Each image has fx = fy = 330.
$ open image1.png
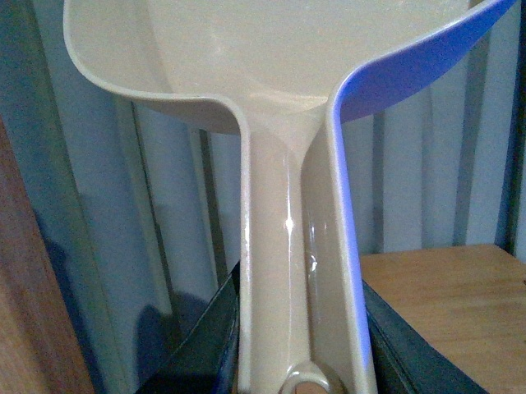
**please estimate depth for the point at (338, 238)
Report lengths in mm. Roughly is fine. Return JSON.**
{"result_mm": 76}

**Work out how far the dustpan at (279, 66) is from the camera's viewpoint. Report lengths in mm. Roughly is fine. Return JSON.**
{"result_mm": 185}

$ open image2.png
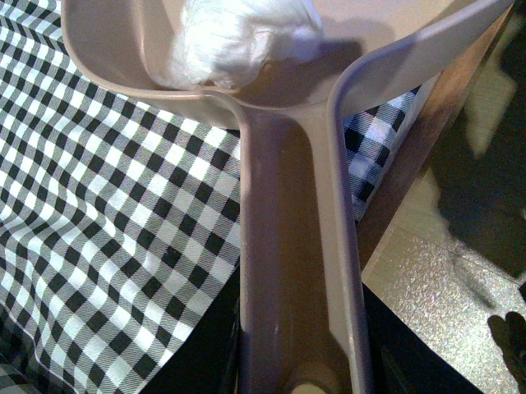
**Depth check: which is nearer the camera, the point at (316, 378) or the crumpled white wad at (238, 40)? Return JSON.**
{"result": "point at (316, 378)"}

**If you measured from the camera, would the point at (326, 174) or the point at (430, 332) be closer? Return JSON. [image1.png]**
{"result": "point at (326, 174)"}

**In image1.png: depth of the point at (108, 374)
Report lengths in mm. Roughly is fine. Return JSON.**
{"result_mm": 797}

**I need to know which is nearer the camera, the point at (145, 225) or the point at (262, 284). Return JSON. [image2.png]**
{"result": "point at (262, 284)"}

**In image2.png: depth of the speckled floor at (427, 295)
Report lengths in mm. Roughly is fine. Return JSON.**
{"result_mm": 631}

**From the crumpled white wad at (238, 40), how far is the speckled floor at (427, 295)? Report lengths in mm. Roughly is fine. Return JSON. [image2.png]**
{"result_mm": 629}

